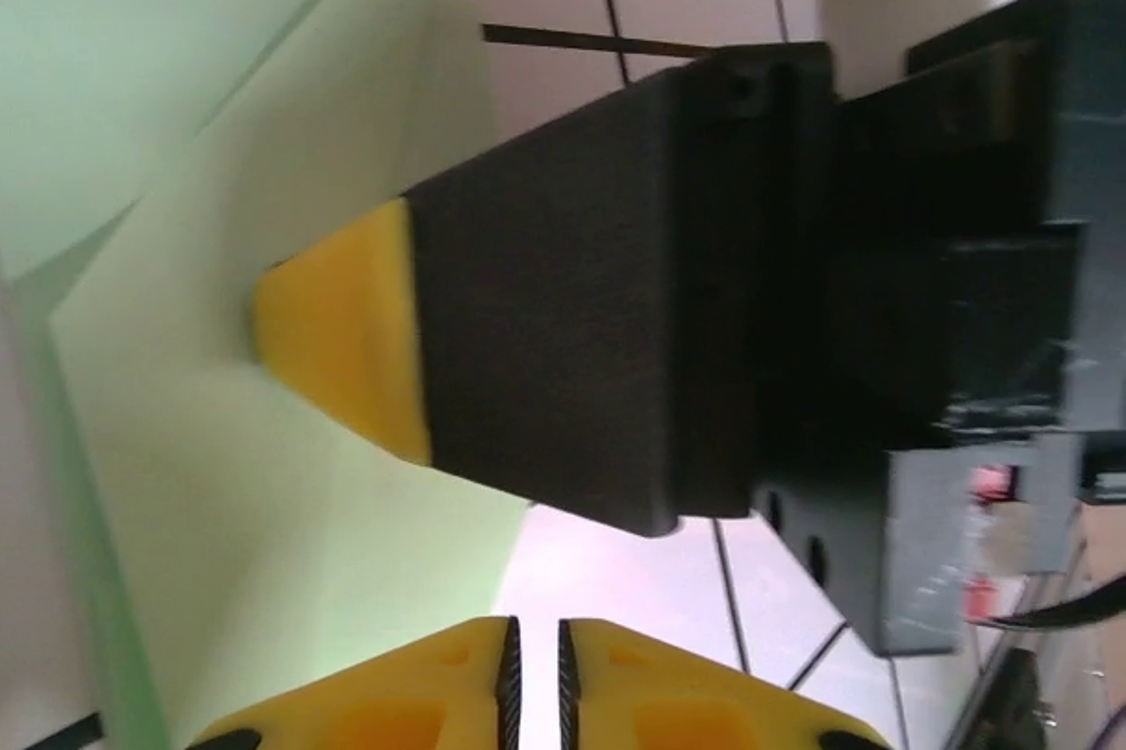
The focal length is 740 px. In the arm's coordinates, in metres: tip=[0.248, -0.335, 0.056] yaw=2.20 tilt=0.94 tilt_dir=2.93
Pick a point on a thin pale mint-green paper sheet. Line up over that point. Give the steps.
Thin pale mint-green paper sheet: pixel (287, 554)
Spot straight below the gripper: (342, 600)
Gap right in the picture ≈ -0.011 m
Gap up in the picture ≈ 0.009 m
Picture right, in the arm's axes = (cos(yaw), sin(yaw)) = (cos(2.20), sin(2.20)) = (-0.589, 0.808)
Picture up, in the arm's axes = (-sin(yaw), cos(yaw)) = (-0.808, -0.589)
Move = gap right × picture right + gap up × picture up = -0.011 × (-0.589, 0.808) + 0.009 × (-0.808, -0.589) = (-0.001, -0.014) m
Goal = tip + move = (0.248, -0.335) + (-0.001, -0.014) = (0.247, -0.349) m
Length of the move = √((-0.001)² + (-0.014)²) = 0.014 m
Lined up to begin with (within 0.02 m)? 0.014 < 0.02, so yes
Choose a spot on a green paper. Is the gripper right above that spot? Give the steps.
Green paper: pixel (102, 45)
Spot straight below the gripper: (342, 600)
Gap right in the picture ≈ -0.043 m
Gap up in the picture ≈ 0.085 m
Picture right, in the arm's axes = (cos(yaw), sin(yaw)) = (cos(2.20), sin(2.20)) = (-0.589, 0.808)
Picture up, in the arm's axes = (-sin(yaw), cos(yaw)) = (-0.808, -0.589)
Move = gap right × picture right + gap up × picture up = -0.043 × (-0.589, 0.808) + 0.085 × (-0.808, -0.589) = (-0.043, -0.085) m
Goal = tip + move = (0.248, -0.335) + (-0.043, -0.085) = (0.205, -0.420) m
Length of the move = √((-0.043)² + (-0.085)²) = 0.095 m
Lined up (within 0.02 m)? 0.095 ≥ 0.02, so no
